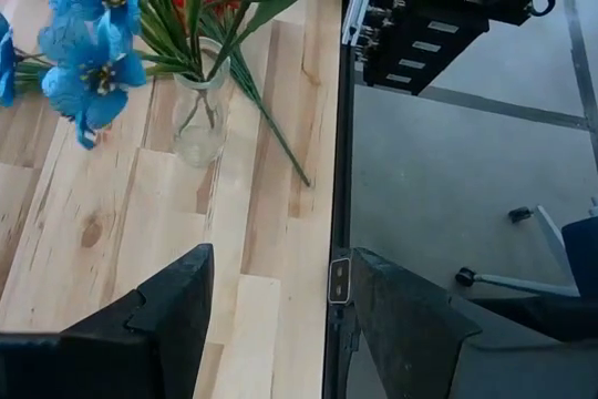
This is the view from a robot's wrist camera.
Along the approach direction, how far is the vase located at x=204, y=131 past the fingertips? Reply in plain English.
For the fingertips to be even with the vase located at x=204, y=131, the arm must advance 318 millimeters.

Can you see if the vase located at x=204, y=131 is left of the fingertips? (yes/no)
yes

